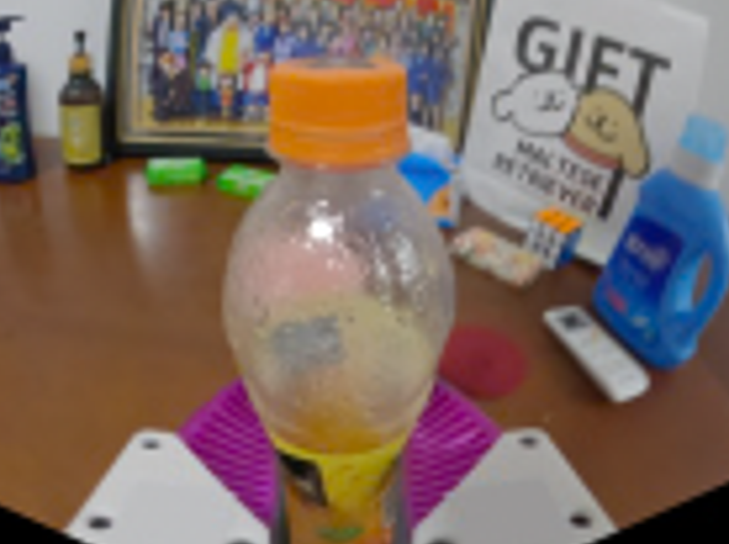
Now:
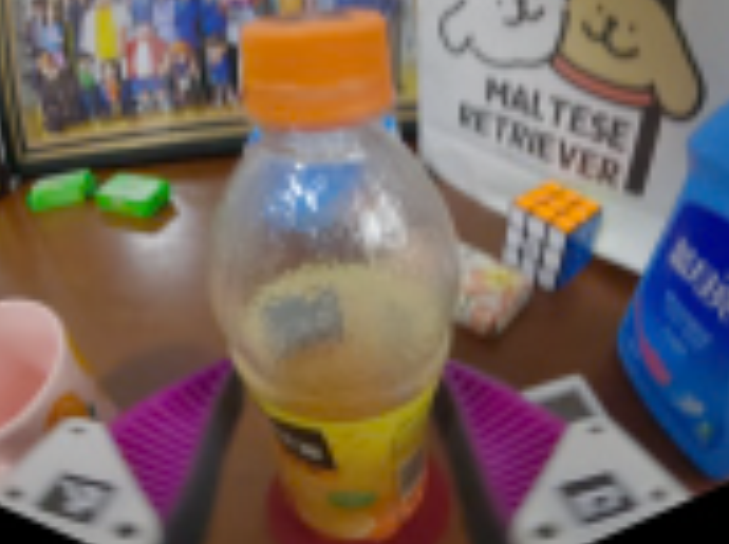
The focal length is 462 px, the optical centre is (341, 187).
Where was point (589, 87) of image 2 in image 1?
[583, 154]
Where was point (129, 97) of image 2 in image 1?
[238, 106]
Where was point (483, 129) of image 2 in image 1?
[510, 172]
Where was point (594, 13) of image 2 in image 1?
[593, 111]
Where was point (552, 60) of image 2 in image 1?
[563, 135]
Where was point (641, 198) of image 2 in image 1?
[606, 221]
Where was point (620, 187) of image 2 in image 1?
[594, 214]
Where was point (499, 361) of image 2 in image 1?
[524, 304]
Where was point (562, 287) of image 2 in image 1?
[559, 268]
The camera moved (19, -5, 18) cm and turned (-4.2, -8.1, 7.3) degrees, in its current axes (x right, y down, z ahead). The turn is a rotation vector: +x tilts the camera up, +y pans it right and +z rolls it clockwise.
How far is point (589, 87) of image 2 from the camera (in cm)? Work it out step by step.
Same point in image 1: (583, 154)
Lens distortion: too large to triangulate
Depth by eye ≈ 30.7 cm
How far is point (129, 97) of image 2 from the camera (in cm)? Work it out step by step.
Same point in image 1: (238, 106)
Lens distortion: too large to triangulate
Depth by eye ≈ 53.4 cm
